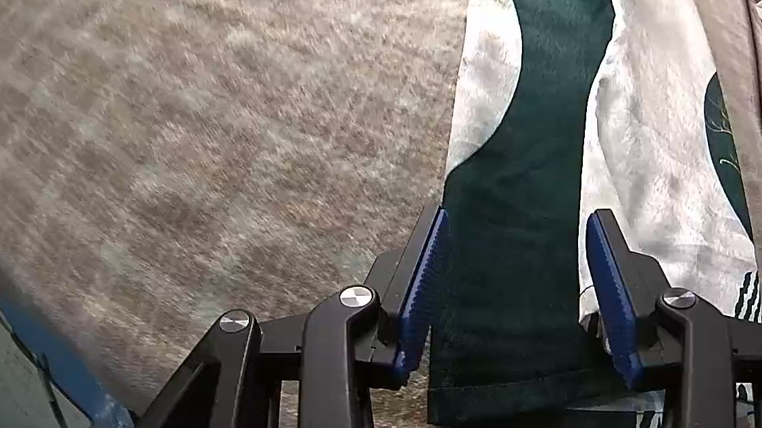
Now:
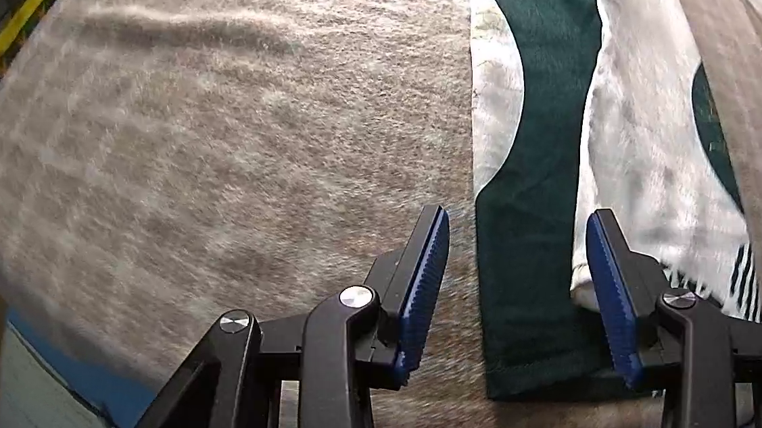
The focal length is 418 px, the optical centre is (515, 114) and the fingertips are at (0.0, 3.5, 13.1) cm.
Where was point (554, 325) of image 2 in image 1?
[528, 341]
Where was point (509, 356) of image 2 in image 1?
[463, 372]
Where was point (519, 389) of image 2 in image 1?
[469, 415]
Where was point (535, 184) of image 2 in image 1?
[522, 172]
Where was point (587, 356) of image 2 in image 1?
[559, 384]
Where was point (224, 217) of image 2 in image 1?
[158, 157]
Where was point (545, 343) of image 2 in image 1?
[512, 362]
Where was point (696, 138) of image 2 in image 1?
[706, 149]
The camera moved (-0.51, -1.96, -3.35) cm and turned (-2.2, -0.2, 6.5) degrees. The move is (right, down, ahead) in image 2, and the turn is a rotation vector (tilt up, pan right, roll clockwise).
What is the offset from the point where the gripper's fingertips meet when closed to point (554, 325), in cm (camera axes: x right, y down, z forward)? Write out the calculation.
In image 1: (528, 341)
Lens distortion: too large to triangulate
Estimated depth: about 17.4 cm
Right of the camera: about 1.8 cm
Down from the camera: about 9.7 cm
From the fingertips = (right, down, depth) - fingertips = (1.8, 9.7, 17.4) - (0.0, 3.5, 13.1) = (1.8, 6.2, 4.3) cm
Would closing now pinch that exact spot? no
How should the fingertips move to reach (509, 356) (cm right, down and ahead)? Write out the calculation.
In image 1: (463, 372)
Lens distortion: too large to triangulate
Estimated depth: about 15.8 cm
Right of the camera: about -0.2 cm
Down from the camera: about 10.4 cm
From the fingertips = (right, down, depth) - fingertips = (-0.2, 10.4, 15.8) - (0.0, 3.5, 13.1) = (-0.2, 6.9, 2.7) cm
Would closing now pinch that exact spot? no
